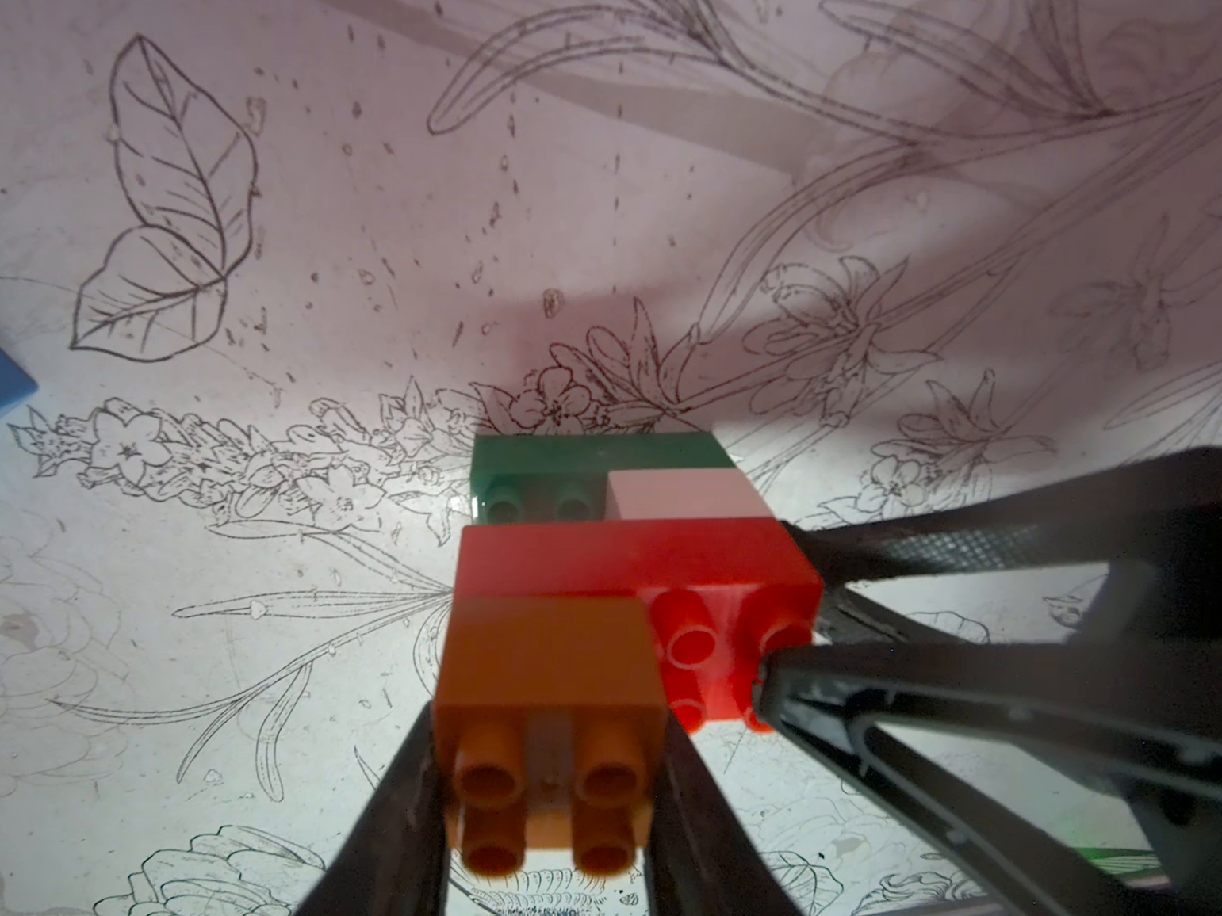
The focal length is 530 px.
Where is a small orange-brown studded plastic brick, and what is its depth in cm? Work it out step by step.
Pixel: (548, 696)
Opposite edges: (434, 736), (662, 738)
Apparent size = √((662 - 434)² + (738 - 736)²) = 228 px
Real size ≈ 3.1 cm
Depth = focal length · real size / apparent size = 530 · 3.1 / 228 = 7.2 cm
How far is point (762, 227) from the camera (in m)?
0.123
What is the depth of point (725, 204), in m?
0.121
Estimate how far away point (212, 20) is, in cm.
10.2
